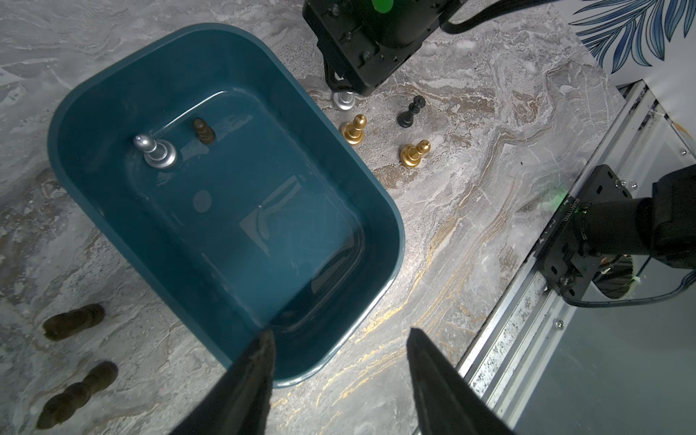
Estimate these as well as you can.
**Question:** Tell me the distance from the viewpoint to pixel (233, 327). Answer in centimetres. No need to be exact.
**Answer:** In this image, the depth of pixel (233, 327) is roughly 19 cm.

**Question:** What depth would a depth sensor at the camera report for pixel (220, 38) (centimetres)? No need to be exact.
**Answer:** The depth of pixel (220, 38) is 19 cm.

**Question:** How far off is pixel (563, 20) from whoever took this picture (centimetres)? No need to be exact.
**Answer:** In this image, the depth of pixel (563, 20) is roughly 39 cm.

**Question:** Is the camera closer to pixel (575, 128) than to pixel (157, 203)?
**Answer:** No.

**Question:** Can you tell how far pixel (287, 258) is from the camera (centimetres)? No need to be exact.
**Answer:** Pixel (287, 258) sits 23 cm from the camera.

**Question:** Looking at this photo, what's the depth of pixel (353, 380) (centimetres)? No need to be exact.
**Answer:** The depth of pixel (353, 380) is 24 cm.

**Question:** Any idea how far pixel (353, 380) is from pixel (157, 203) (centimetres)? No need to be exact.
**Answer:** The actual distance between pixel (353, 380) and pixel (157, 203) is close to 24 cm.

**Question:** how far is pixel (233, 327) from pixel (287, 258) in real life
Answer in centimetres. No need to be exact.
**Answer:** Taking depth into account, pixel (287, 258) and pixel (233, 327) are 7 cm apart.

